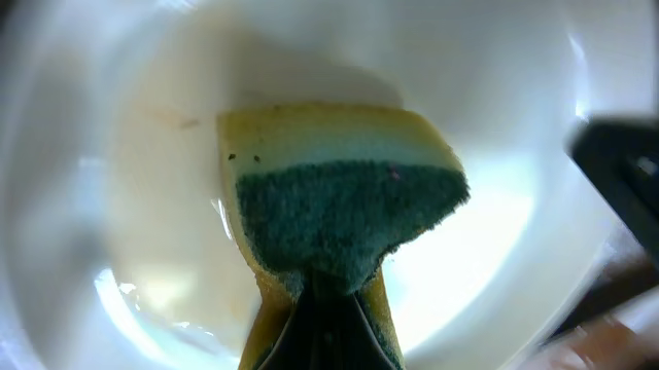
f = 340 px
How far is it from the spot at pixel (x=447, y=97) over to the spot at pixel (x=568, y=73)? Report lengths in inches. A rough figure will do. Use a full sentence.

The direct distance between the spot at pixel (x=447, y=97) and the spot at pixel (x=568, y=73) works out to 2 in.

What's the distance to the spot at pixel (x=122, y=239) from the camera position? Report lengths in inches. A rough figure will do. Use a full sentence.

Along the camera's viewing axis, the spot at pixel (x=122, y=239) is 4 in out.

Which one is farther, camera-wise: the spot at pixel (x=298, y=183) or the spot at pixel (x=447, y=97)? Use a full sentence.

Of the spot at pixel (x=298, y=183) and the spot at pixel (x=447, y=97), the one with the larger depth is the spot at pixel (x=447, y=97).

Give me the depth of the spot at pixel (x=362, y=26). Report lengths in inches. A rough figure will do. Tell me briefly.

The depth of the spot at pixel (x=362, y=26) is 3 in.

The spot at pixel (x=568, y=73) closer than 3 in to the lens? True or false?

False

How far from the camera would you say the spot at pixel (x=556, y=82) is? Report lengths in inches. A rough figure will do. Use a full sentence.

The z-distance from the camera to the spot at pixel (x=556, y=82) is 5 in.

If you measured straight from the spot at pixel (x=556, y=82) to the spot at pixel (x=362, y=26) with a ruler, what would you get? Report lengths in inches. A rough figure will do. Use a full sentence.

Measured in 3D, the distance from the spot at pixel (x=556, y=82) to the spot at pixel (x=362, y=26) is 3 in.

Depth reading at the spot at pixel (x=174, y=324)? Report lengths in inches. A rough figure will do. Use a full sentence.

The spot at pixel (x=174, y=324) lies at roughly 4 in from the camera.

